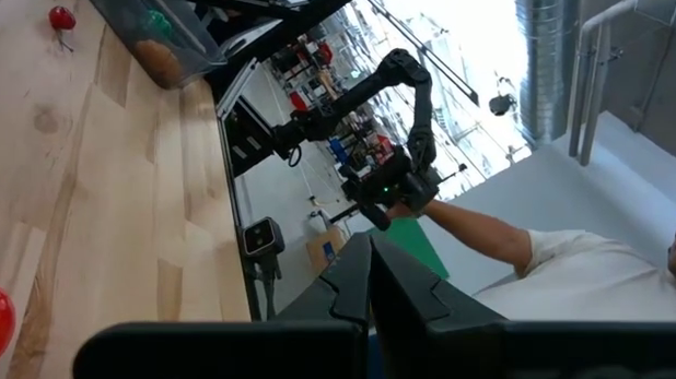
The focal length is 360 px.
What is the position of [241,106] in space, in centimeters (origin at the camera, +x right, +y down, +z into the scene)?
(-22.5, -19.3, 82.5)

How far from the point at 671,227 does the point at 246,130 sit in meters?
3.284

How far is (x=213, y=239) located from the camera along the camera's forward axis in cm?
44.0

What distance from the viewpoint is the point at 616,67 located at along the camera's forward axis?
110.15 inches

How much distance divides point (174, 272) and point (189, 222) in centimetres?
8.1

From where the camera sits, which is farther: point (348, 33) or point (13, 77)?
point (348, 33)

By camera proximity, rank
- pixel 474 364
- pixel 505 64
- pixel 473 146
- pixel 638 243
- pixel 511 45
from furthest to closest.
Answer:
pixel 473 146 > pixel 505 64 > pixel 511 45 > pixel 638 243 > pixel 474 364

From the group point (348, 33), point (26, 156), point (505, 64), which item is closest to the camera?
point (26, 156)

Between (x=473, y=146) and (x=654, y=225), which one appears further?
(x=473, y=146)

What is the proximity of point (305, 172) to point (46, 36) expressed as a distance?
391.5 cm

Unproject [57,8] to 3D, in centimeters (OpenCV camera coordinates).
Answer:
(-30.4, -19.7, 38.4)

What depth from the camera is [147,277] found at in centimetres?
31.3

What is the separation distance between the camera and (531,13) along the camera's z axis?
2.651 metres

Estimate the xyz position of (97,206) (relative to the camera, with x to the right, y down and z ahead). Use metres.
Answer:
(-0.207, 0.015, 0.305)

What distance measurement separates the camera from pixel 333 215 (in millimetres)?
4031

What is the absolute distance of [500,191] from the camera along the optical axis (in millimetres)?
3394

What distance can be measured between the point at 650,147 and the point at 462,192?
1580 mm

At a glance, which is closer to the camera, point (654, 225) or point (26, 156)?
point (26, 156)

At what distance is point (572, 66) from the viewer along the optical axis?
298.1 cm

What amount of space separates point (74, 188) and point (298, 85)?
4247 millimetres

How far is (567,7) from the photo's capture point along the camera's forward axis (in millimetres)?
2639

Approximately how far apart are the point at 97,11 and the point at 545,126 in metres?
3.757

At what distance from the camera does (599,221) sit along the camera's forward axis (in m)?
2.865
